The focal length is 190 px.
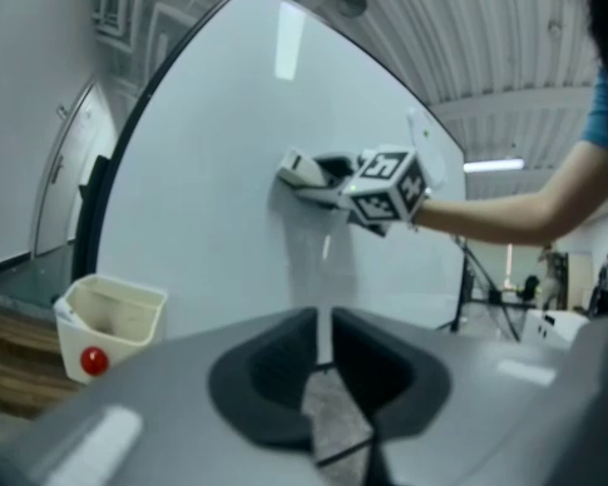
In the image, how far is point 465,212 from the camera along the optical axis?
0.22 metres

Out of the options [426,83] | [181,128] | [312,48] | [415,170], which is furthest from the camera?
[426,83]

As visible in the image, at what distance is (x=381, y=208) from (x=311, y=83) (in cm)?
34.0

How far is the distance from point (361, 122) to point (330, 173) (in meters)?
0.21

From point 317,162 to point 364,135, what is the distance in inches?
7.36

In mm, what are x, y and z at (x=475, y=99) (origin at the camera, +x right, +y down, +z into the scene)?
(1761, -1434, 1131)

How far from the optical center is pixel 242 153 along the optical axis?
0.29 meters

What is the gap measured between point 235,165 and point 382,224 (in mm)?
267

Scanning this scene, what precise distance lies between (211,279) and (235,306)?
0.187ft

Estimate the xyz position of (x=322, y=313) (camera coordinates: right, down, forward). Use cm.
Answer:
(3.6, 14.2, 37.1)

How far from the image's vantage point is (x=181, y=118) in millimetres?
237

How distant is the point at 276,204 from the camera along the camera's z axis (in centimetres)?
31.7

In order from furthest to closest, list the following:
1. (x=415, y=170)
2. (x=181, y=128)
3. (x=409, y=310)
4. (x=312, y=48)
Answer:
(x=409, y=310) > (x=312, y=48) > (x=181, y=128) > (x=415, y=170)

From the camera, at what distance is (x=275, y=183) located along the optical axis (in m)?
0.31

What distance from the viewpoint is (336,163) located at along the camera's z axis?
0.30m

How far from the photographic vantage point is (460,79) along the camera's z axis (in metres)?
1.03

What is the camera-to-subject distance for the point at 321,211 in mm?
356

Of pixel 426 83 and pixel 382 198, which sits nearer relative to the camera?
pixel 382 198

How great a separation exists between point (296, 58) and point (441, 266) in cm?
79.7

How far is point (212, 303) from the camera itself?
28.4 centimetres

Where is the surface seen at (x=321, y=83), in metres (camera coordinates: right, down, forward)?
(0.033, -0.361, 0.337)
